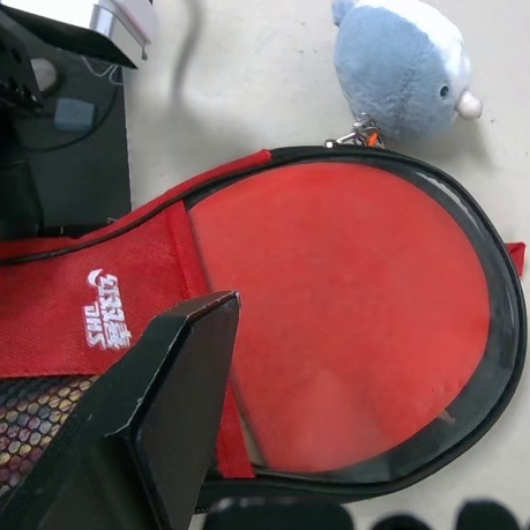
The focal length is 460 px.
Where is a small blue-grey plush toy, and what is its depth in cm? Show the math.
Position in the image: (402, 61)
Opposite edges: (338, 79), (464, 44)
Apparent size = sqrt((464 - 338)^2 + (79 - 44)^2) = 131 px
True size ≈ 6.7 cm
Depth = focal length * true size / apparent size = 460 * 6.7 / 131 = 23.5 cm
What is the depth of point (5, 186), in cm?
22.3
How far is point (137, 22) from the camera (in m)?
0.175
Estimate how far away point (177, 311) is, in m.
0.083
